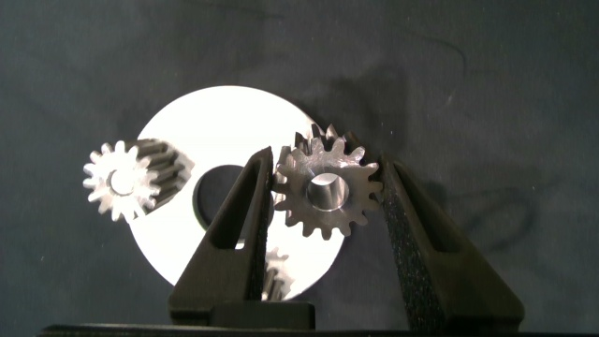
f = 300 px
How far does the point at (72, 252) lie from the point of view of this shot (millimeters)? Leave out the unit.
208
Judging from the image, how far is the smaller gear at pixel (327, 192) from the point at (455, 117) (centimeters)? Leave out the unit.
10.1
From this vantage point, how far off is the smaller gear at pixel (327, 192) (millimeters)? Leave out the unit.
119
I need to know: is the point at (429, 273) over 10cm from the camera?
No
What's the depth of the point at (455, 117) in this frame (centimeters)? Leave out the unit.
17.1
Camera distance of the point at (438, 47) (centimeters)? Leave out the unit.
16.5
